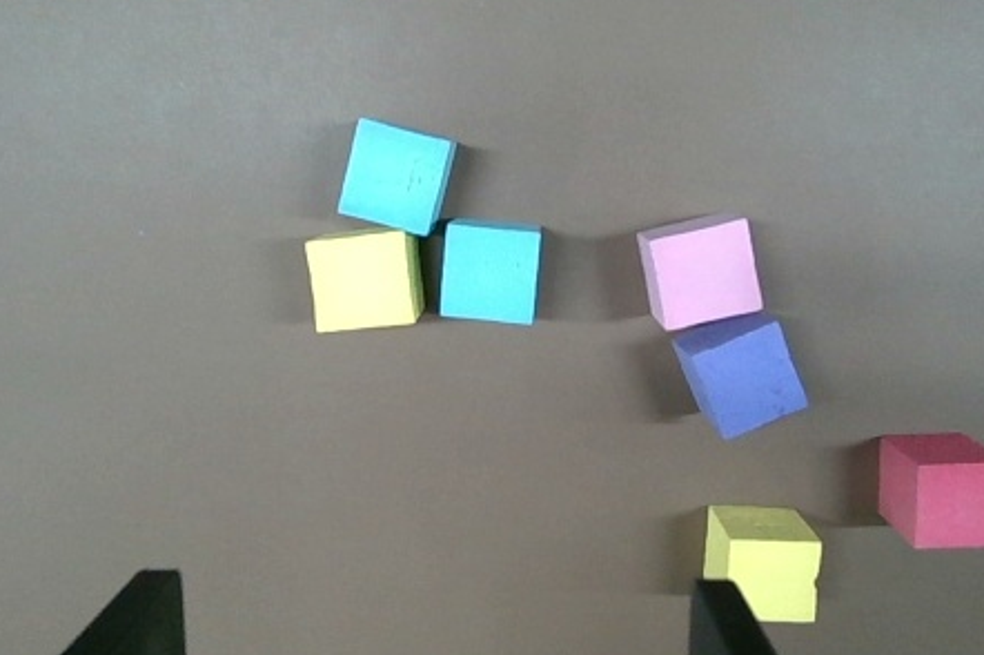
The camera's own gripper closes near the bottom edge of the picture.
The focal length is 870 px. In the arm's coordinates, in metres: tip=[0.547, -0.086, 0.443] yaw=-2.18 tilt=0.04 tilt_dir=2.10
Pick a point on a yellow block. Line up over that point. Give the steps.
Yellow block: pixel (363, 270)
Spot straight below the gripper: (486, 319)
Error right in the picture ≈ -0.077 m
Error up in the picture ≈ 0.033 m
Picture right, in the arm's axes = (cos(yaw), sin(yaw)) = (cos(-2.18), sin(-2.18)) = (-0.572, -0.820)
Picture up, in the arm's axes = (-sin(yaw), cos(yaw)) = (0.820, -0.572)
Move = error right * picture right + error up * picture up = -0.077 * (-0.572, -0.820) + 0.033 * (0.820, -0.572) = (0.071, 0.044) m
New position = tip + move = (0.547, -0.086) + (0.071, 0.044) = (0.618, -0.042) m
Length of the move = sqrt(0.071^2 + 0.044^2) = 0.084 m
Already lined up (within 0.02 m)? 0.084 >= 0.02, so no
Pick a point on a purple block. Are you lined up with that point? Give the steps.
Purple block: pixel (740, 370)
Spot straight below the gripper: (486, 319)
Error right in the picture ≈ 0.162 m
Error up in the picture ≈ -0.037 m
Picture right, in the arm's axes = (cos(yaw), sin(yaw)) = (cos(-2.18), sin(-2.18)) = (-0.572, -0.820)
Picture up, in the arm's axes = (-sin(yaw), cos(yaw)) = (0.820, -0.572)
Move = error right * picture right + error up * picture up = 0.162 * (-0.572, -0.820) + (-0.037) * (0.820, -0.572) = (-0.123, -0.112) m
New position = tip + move = (0.547, -0.086) + (-0.123, -0.112) = (0.424, -0.198) m
Length of the move = sqrt((-0.123)^2 + (-0.112)^2) = 0.166 m
Lined up (within 0.02 m)? 0.166 >= 0.02, so no
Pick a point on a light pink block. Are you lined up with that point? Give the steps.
Light pink block: pixel (700, 266)
Spot straight below the gripper: (486, 319)
Error right in the picture ≈ 0.136 m
Error up in the picture ≈ 0.031 m
Picture right, in the arm's axes = (cos(yaw), sin(yaw)) = (cos(-2.18), sin(-2.18)) = (-0.572, -0.820)
Picture up, in the arm's axes = (-sin(yaw), cos(yaw)) = (0.820, -0.572)
Move = error right * picture right + error up * picture up = 0.136 * (-0.572, -0.820) + 0.031 * (0.820, -0.572) = (-0.052, -0.129) m
New position = tip + move = (0.547, -0.086) + (-0.052, -0.129) = (0.495, -0.215) m
Length of the move = sqrt((-0.052)^2 + (-0.129)^2) = 0.139 m
Lined up (within 0.02 m)? 0.139 >= 0.02, so no
